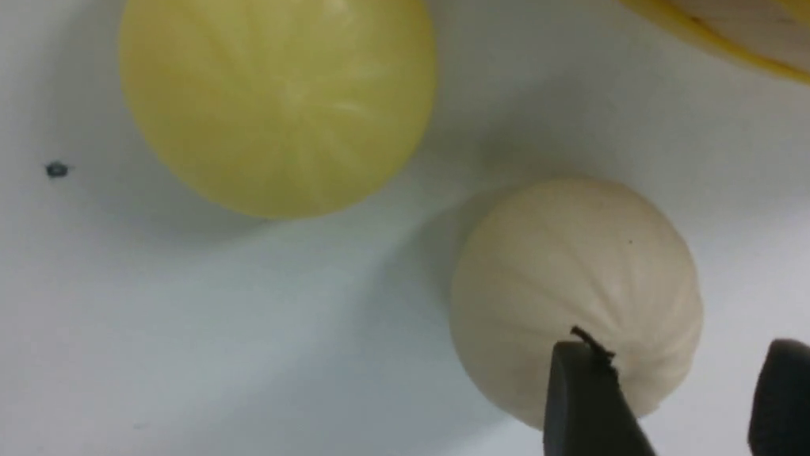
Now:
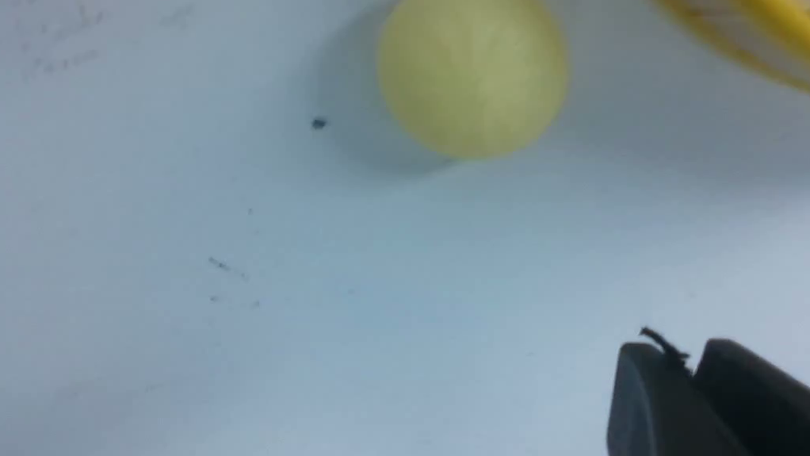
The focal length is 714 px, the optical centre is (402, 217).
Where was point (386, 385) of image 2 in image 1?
out of view
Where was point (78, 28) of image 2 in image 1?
out of view
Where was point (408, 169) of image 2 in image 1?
[212, 231]
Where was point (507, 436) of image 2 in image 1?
out of view
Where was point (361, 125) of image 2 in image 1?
[129, 169]
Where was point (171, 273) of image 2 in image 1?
out of view
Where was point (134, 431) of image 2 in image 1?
out of view
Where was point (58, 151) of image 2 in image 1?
out of view
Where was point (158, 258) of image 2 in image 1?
out of view
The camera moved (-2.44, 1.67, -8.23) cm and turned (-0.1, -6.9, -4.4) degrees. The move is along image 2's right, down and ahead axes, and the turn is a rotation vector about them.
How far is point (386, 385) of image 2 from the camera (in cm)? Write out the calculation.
Match in image 1: out of view, so can't triangulate
Depth ≈ 26.0 cm
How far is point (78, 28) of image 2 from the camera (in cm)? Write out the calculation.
Match in image 1: out of view, so can't triangulate
Depth ≈ 23.4 cm
